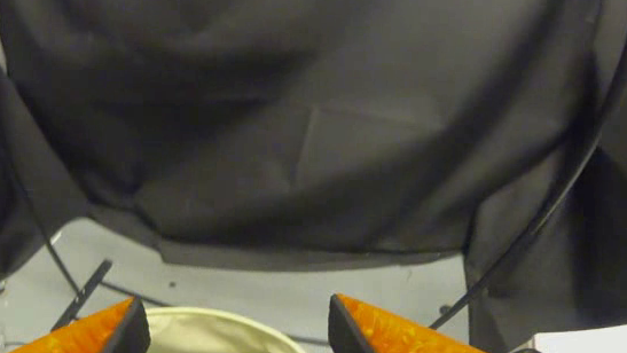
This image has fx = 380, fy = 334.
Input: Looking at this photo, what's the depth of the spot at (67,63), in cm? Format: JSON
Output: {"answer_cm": 70}
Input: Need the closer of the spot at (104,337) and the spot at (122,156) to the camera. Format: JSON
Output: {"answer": "spot at (104,337)"}
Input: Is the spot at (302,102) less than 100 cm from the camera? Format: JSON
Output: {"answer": true}
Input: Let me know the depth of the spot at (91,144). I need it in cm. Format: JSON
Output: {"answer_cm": 86}
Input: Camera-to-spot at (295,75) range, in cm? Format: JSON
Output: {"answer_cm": 80}
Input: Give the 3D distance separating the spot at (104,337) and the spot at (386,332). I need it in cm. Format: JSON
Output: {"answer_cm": 10}
